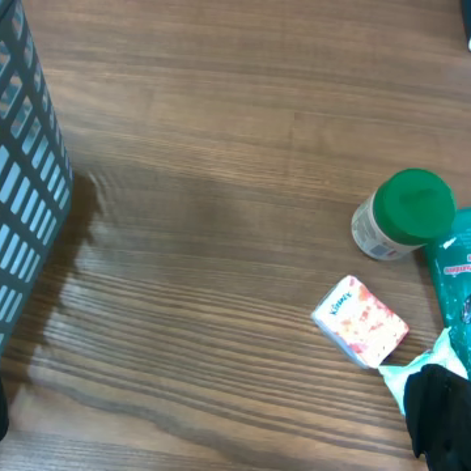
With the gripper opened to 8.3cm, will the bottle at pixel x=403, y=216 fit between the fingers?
Yes
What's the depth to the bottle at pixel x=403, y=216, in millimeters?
367mm
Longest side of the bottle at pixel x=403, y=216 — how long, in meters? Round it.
0.10m
